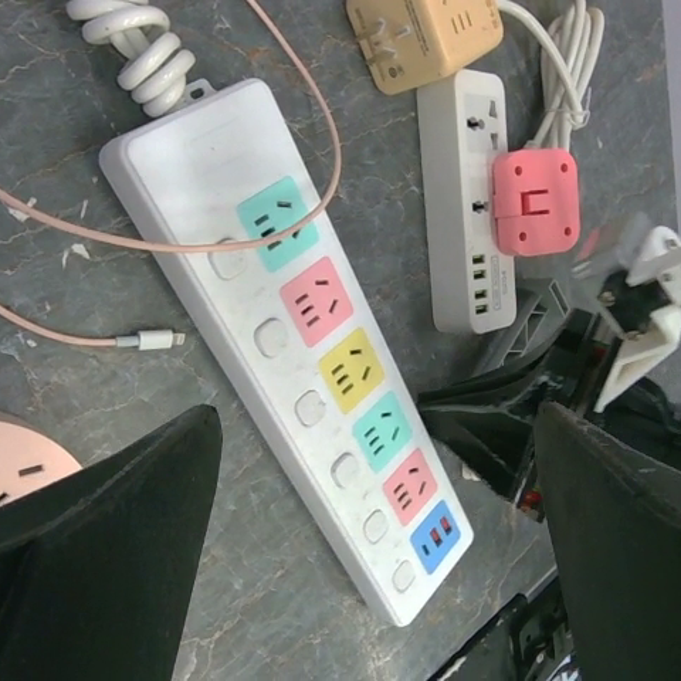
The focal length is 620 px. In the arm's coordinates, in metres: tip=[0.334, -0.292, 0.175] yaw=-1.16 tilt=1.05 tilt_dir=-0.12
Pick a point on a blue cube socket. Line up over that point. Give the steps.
Blue cube socket: at (274, 209)
Where the gripper would land: (131, 375)
Offset right in the image ≈ 0.053 m
Offset up in the image ≈ 0.075 m
Image right, in the arm's axes = (cos(yaw), sin(yaw)) = (cos(-1.16), sin(-1.16)) = (0.399, -0.917)
Image up, in the arm's axes = (-sin(yaw), cos(yaw)) = (0.917, 0.399)
Move = offset right * image right + offset up * image up = 0.053 * (0.399, -0.917) + 0.075 * (0.917, 0.399) = (0.090, -0.019) m
Target = tip + move = (0.334, -0.292) + (0.090, -0.019) = (0.424, -0.311) m
Distance to move = sqrt(0.090^2 + (-0.019)^2) = 0.092 m
Lined up before the move (within 0.02 m)? 0.092 >= 0.02, so no
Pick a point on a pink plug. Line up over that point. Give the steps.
Pink plug: at (538, 213)
Where the gripper would land: (131, 375)
Offset right in the image ≈ 0.234 m
Offset up in the image ≈ 0.091 m
Image right, in the arm's axes = (cos(yaw), sin(yaw)) = (cos(-1.16), sin(-1.16)) = (0.399, -0.917)
Image up, in the arm's axes = (-sin(yaw), cos(yaw)) = (0.917, 0.399)
Move = offset right * image right + offset up * image up = 0.234 * (0.399, -0.917) + 0.091 * (0.917, 0.399) = (0.177, -0.178) m
Target = tip + move = (0.334, -0.292) + (0.177, -0.178) = (0.511, -0.470) m
Distance to move = sqrt(0.177^2 + (-0.178)^2) = 0.251 m
Lined up before the move (within 0.02 m)? 0.251 >= 0.02, so no
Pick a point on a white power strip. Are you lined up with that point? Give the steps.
White power strip: at (207, 178)
Where the gripper would land: (131, 375)
Offset right in the image ≈ 0.021 m
Offset up in the image ≈ 0.085 m
Image right, in the arm's axes = (cos(yaw), sin(yaw)) = (cos(-1.16), sin(-1.16)) = (0.399, -0.917)
Image up, in the arm's axes = (-sin(yaw), cos(yaw)) = (0.917, 0.399)
Move = offset right * image right + offset up * image up = 0.021 * (0.399, -0.917) + 0.085 * (0.917, 0.399) = (0.086, 0.015) m
Target = tip + move = (0.334, -0.292) + (0.086, 0.015) = (0.420, -0.277) m
Distance to move = sqrt(0.086^2 + 0.015^2) = 0.087 m
Lined up (within 0.02 m)? 0.087 >= 0.02, so no
